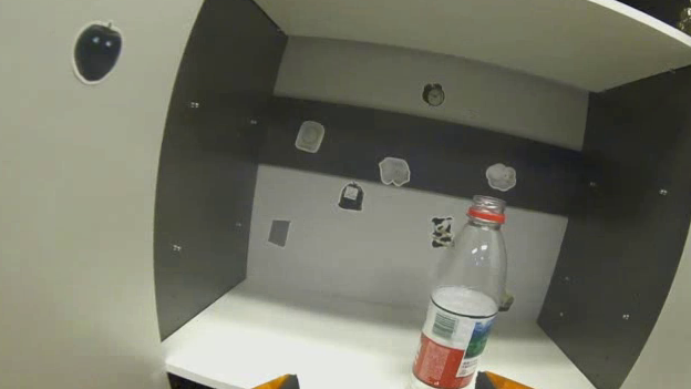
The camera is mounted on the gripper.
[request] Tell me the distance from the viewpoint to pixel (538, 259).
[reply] ~19.7 inches
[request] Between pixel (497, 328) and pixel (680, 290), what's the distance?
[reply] ~12.7 inches
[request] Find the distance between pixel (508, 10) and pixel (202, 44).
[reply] ~12.5 inches
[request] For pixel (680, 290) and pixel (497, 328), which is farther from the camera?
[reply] pixel (497, 328)
